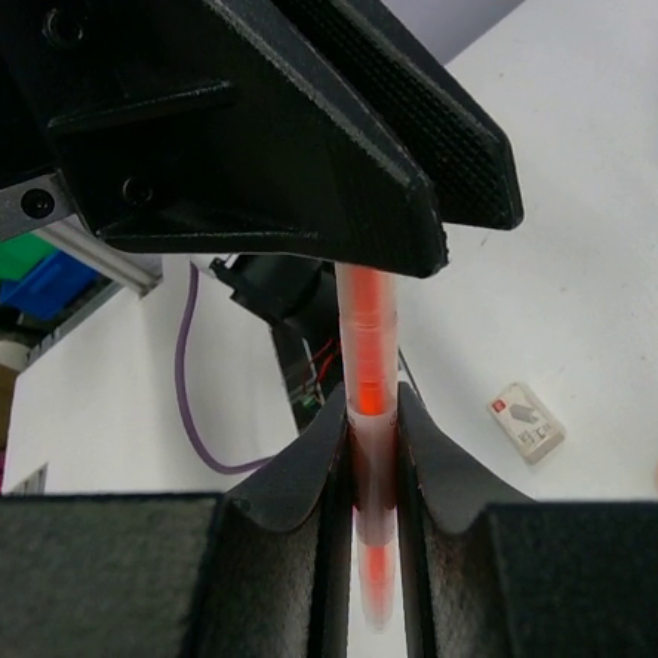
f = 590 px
Query: Measuring horizontal pixel position from the image's left edge, is the orange highlighter near (366,291) nearer to that edge than the white eraser near (522,414)?
Result: yes
Query: Does a leftward nudge carry the white eraser near (522,414) toward the centre or away from the centre of the image?
Result: toward the centre
Query: First claim: the orange highlighter near (366,291) is not nearer the camera than the white eraser near (522,414). Second claim: the white eraser near (522,414) is not nearer the camera than the orange highlighter near (366,291). Which is mistaken, the first claim or the second claim?
Result: the first claim
Query: If they were exactly equal in size, which would fill less of the frame: the white eraser near (522,414) or the orange highlighter near (366,291)?
Result: the white eraser
